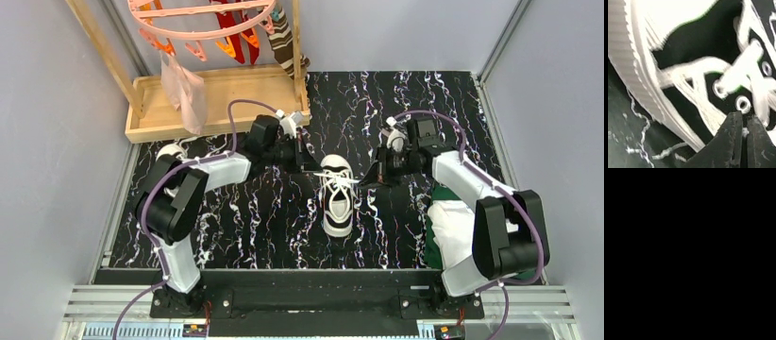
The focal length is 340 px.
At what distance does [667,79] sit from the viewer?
169mm

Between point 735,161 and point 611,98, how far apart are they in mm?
119

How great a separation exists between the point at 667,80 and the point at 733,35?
5.1 centimetres

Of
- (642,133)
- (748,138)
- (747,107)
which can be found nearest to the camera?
(748,138)

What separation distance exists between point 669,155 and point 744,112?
2.67 inches

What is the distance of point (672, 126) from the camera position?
19.4 cm

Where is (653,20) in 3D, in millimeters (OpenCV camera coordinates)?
(-18, -30, 163)

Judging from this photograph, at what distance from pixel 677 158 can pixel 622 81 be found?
0.211 feet

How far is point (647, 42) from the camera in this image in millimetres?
164

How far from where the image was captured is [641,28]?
162 millimetres

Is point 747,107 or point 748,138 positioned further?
point 747,107

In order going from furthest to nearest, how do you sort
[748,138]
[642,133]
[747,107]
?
[642,133], [747,107], [748,138]

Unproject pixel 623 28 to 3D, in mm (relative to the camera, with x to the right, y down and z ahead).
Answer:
(-31, -26, 163)

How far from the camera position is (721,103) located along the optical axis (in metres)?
0.18

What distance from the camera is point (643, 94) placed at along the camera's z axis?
183mm

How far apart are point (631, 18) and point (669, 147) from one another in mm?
96

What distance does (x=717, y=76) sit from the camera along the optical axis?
17.7cm

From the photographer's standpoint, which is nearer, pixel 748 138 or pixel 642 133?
pixel 748 138

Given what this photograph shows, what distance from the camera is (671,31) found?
170 millimetres

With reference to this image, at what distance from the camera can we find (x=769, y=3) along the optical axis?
0.28 m

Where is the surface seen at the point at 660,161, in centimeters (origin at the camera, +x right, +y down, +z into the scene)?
(-1.9, 4.9, 22.0)

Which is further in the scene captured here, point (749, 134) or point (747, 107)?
point (747, 107)
